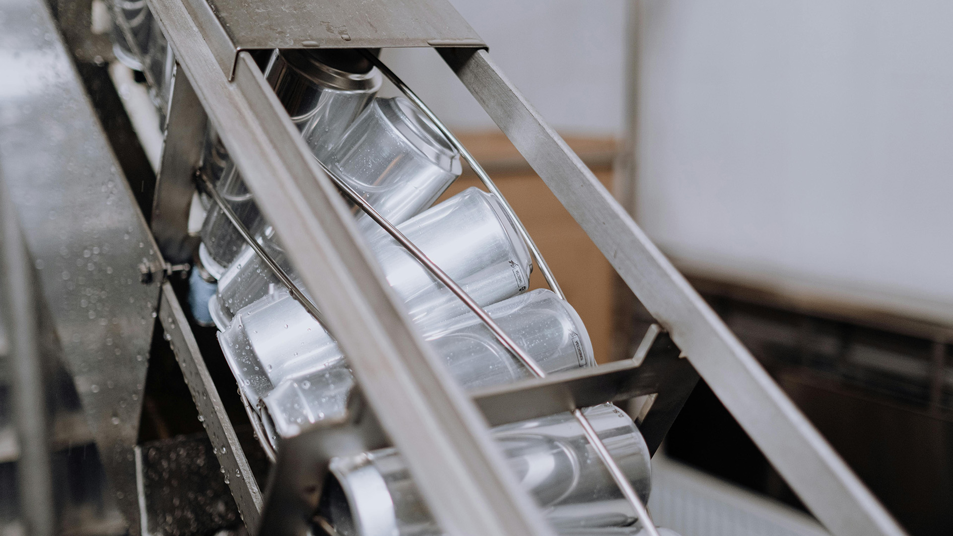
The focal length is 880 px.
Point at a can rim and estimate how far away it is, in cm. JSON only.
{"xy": [330, 73], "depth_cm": 48.3}
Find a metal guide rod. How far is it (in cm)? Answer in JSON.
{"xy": [472, 165], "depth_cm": 49.7}
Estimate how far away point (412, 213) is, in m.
0.494
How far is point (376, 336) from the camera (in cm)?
32.4
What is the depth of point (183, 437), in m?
0.662
